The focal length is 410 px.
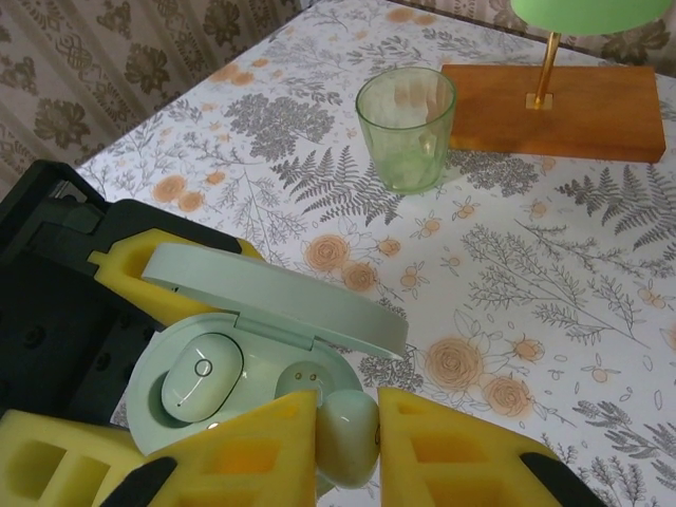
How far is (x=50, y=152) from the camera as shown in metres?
0.567

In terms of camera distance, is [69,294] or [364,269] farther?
[364,269]

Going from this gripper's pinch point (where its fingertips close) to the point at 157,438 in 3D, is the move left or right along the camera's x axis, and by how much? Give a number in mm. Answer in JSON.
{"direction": "left", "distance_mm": 44}

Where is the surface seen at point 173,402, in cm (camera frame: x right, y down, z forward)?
(-3.9, 3.5, 9.5)

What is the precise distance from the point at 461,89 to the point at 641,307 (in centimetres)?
27.9

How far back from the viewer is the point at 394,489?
0.195 feet

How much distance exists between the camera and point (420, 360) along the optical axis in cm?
31.1

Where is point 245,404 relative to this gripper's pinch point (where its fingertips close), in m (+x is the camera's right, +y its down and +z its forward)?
(-0.024, 0.001, 0.006)

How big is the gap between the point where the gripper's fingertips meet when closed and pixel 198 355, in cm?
3.7

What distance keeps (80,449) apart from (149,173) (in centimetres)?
45.7

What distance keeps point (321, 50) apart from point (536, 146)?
33.5 centimetres

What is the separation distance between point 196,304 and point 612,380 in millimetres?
291

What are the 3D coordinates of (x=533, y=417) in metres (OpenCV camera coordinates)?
(0.130, 0.111, 0.276)

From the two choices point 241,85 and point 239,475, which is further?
point 241,85

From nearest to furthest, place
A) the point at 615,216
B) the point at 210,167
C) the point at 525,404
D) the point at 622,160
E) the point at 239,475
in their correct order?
1. the point at 239,475
2. the point at 525,404
3. the point at 615,216
4. the point at 622,160
5. the point at 210,167

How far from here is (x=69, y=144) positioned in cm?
57.8

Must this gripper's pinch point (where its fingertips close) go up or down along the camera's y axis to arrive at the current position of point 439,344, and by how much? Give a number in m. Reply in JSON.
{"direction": "down", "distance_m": 0.035}

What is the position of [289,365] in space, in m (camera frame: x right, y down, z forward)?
(-0.013, 0.028, 0.104)

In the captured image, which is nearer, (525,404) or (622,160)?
(525,404)

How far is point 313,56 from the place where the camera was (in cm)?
57.1

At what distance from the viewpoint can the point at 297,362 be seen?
104 mm

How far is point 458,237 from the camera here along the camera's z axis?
0.366m

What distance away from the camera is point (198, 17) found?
617 millimetres

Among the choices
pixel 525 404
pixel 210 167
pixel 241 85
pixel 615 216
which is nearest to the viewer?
pixel 525 404

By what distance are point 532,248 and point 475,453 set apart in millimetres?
314

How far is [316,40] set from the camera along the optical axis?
1.947ft

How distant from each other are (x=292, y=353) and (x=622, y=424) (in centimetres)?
26.6
